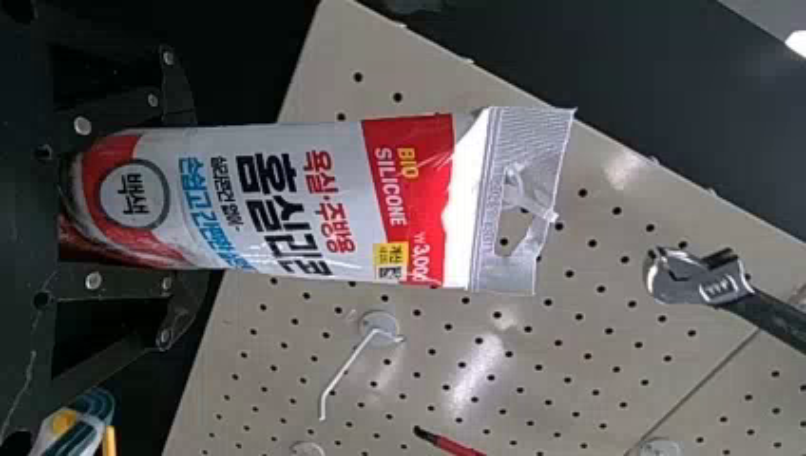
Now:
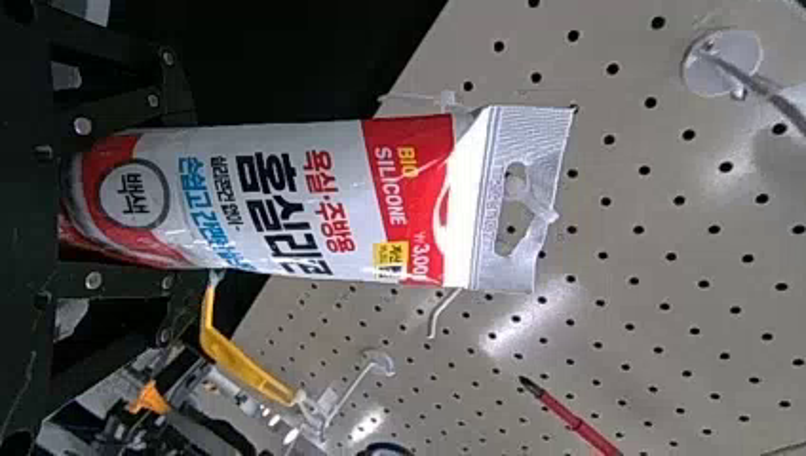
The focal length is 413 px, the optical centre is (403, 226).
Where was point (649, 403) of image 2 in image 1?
[551, 416]
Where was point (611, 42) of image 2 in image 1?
hidden
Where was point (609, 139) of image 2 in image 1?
hidden
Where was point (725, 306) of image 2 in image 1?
[571, 316]
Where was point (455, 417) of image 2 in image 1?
out of view
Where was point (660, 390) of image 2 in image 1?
[554, 401]
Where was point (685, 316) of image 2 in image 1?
[546, 332]
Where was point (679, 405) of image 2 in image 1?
[574, 410]
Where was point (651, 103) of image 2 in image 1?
hidden
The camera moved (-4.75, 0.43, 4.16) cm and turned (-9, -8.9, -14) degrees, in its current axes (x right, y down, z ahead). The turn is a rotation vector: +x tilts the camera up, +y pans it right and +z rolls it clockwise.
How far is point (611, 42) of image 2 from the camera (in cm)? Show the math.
In image 1: hidden, so can't triangulate
Depth by eye ≈ 22.4 cm
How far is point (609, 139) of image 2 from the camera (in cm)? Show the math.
In image 1: hidden, so can't triangulate
Depth by eye ≈ 25.0 cm
